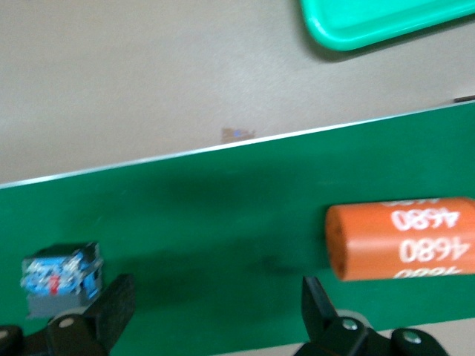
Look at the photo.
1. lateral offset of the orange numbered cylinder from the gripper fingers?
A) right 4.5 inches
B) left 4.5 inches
A) right 4.5 inches
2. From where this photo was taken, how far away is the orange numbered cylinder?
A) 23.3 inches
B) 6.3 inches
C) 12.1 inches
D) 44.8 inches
B) 6.3 inches
